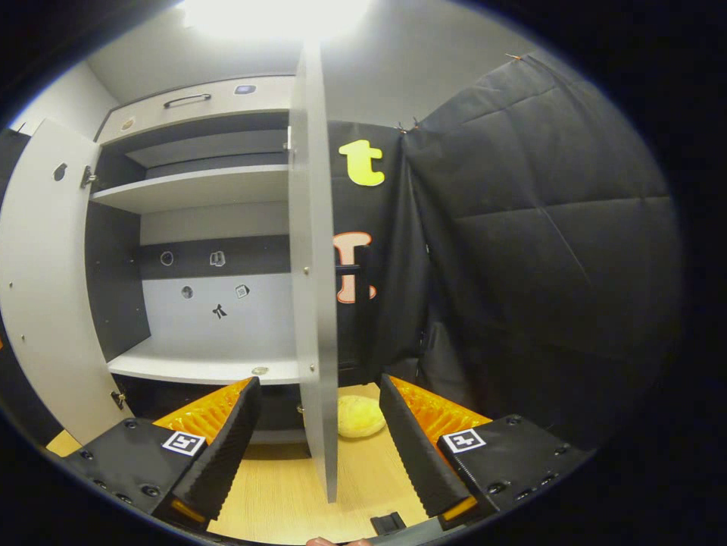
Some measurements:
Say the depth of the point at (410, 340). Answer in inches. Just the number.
41.1
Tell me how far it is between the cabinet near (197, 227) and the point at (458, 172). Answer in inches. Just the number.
32.6
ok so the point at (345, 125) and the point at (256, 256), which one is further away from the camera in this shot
point at (345, 125)
